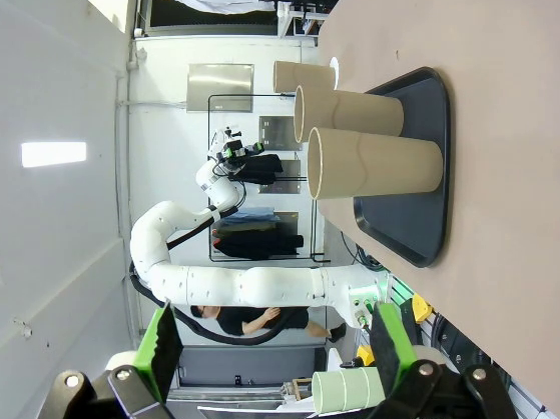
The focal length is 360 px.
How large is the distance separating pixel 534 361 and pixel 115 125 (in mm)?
4254

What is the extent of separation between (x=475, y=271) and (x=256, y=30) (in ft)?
14.531

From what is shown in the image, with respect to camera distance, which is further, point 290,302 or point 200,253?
point 200,253

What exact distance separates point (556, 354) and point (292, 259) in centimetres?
409.4

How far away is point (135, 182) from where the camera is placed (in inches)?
163.33

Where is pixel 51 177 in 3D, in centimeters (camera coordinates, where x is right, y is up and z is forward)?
(-175.9, 25.0, 241.9)

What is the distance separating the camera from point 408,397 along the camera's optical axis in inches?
3.17

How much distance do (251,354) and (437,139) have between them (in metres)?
4.735

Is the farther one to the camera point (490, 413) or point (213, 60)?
point (213, 60)

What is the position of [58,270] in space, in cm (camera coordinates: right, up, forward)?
(-174.6, -48.3, 248.0)

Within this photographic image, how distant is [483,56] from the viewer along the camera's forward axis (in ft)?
1.029

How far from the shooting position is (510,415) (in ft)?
0.228

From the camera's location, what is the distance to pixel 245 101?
4.151 m

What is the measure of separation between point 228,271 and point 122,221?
135.87 inches

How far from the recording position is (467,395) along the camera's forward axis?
0.085m

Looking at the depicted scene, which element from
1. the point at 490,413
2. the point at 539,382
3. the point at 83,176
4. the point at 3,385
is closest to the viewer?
the point at 490,413

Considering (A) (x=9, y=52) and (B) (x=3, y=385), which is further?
(A) (x=9, y=52)

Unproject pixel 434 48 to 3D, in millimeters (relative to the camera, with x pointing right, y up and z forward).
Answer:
(200, 207, 409)

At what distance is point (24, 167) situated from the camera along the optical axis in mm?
2052

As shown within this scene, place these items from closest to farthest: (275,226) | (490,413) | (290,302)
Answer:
(490,413) < (290,302) < (275,226)

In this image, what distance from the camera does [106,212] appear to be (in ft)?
11.644

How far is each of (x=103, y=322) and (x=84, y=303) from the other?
0.477 m

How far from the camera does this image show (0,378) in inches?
60.39
